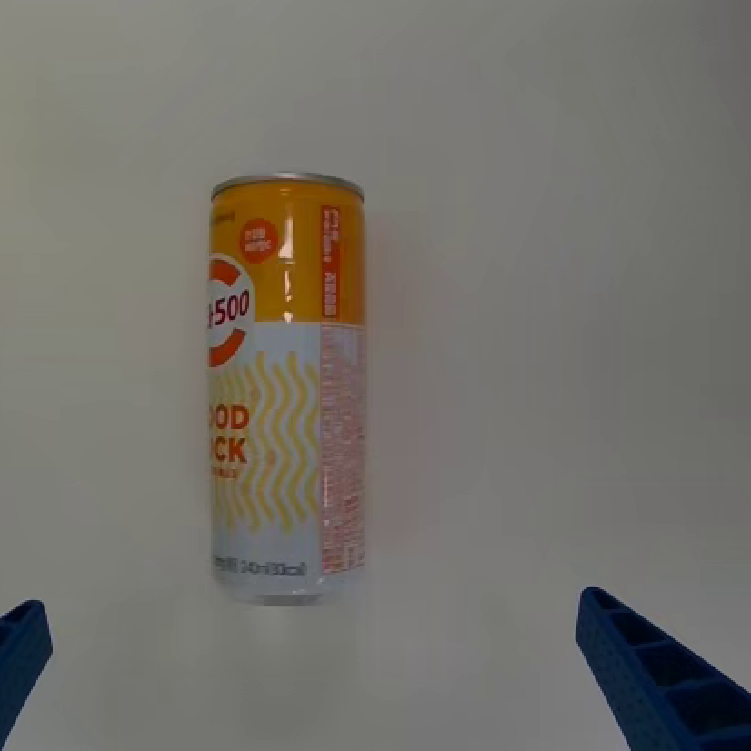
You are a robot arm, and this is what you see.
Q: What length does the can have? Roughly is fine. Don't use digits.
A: One hundred thirty-two millimetres.
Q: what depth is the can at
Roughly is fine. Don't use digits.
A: Two hundred eighteen millimetres.
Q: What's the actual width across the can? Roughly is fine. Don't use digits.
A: Fifty-one millimetres.
